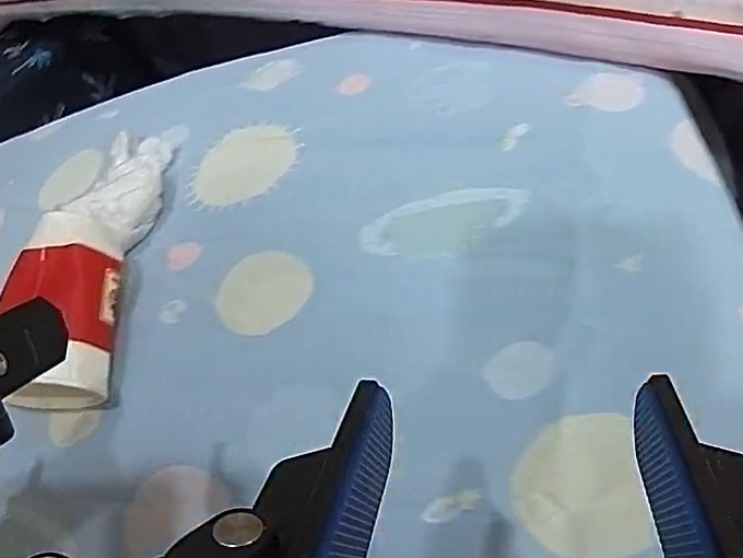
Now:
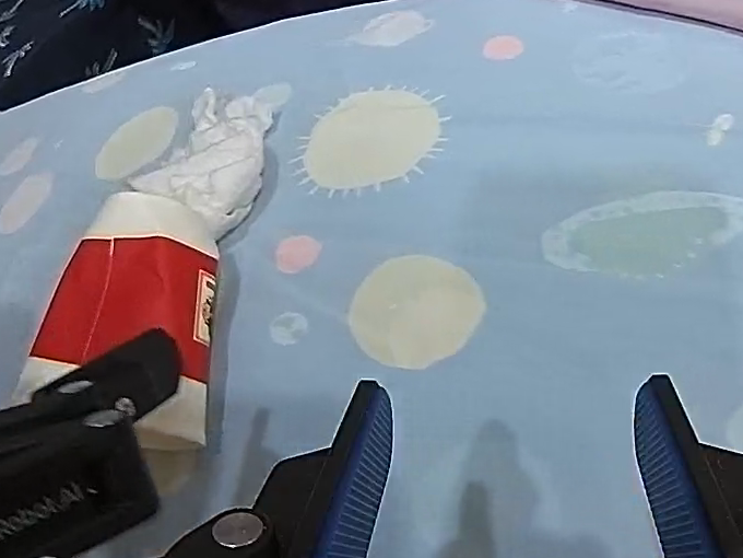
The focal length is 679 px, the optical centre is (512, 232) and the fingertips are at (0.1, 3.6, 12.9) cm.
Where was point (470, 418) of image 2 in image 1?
[292, 372]
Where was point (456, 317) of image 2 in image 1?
[291, 295]
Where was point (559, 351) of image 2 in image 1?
[364, 317]
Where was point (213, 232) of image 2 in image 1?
[121, 242]
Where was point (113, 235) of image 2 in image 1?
[43, 245]
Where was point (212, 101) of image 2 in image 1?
[126, 142]
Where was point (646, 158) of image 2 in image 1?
[451, 165]
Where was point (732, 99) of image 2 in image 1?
[530, 110]
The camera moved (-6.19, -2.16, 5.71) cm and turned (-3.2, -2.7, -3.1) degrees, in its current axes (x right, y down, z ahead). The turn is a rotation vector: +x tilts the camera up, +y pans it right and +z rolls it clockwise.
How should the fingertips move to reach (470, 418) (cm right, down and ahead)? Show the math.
Same point in image 1: (292, 372)
Lens distortion: too large to triangulate
Depth by eye ≈ 19.6 cm
Right of the camera = (x - centre x) · depth / focal length = (470 - 512) · 19.6 / 679 = -1.2 cm
Down from the camera = (y - centre y) · depth / focal length = (418 - 232) · 19.6 / 679 = 5.4 cm
Offset = (right, down, depth) - fingertips = (-1.2, 5.4, 19.6) - (0.1, 3.6, 12.9) = (-1.3, 1.8, 6.7) cm
Would the fingertips close on that exact spot? no
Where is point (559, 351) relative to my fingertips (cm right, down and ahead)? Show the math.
Same point in image 1: (364, 317)
Lens distortion: small
With the camera's turn undone = (364, 317) rotated by (3.2, 2.7, 3.1) degrees = (395, 271)
Disparity in x = 395 - 559 = -164 px
Pixels from centre = 395 - 512 = -117 px
Depth = (focal length · move right - pixels from centre · move ahead) / disparity = (679 · (-6.19) - (-117) · 5.71) / (-164) = (-4203.01 - (-668.07)) / (-164) = -3534.94 / (-164) = 21.6 cm
Right of the camera = (x - centre x) · depth / focal length = (559 - 512) · 21.6 / 679 = 1.5 cm
Down from the camera = (y - centre y) · depth / focal length = (351 - 232) · 21.6 / 679 = 3.8 cm
Offset = (right, down, depth) - fingertips = (1.5, 3.8, 21.6) - (0.1, 3.6, 12.9) = (1.4, 0.2, 8.7) cm
Would the fingertips close on that exact spot? no
